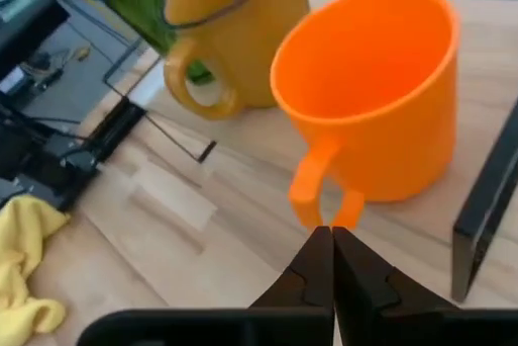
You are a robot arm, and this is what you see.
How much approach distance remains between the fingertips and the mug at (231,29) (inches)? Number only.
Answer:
5.9
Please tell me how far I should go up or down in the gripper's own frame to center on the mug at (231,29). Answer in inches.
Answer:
up: 2.9
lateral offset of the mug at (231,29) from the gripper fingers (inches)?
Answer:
left: 2.4
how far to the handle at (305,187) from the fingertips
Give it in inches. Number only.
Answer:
1.7
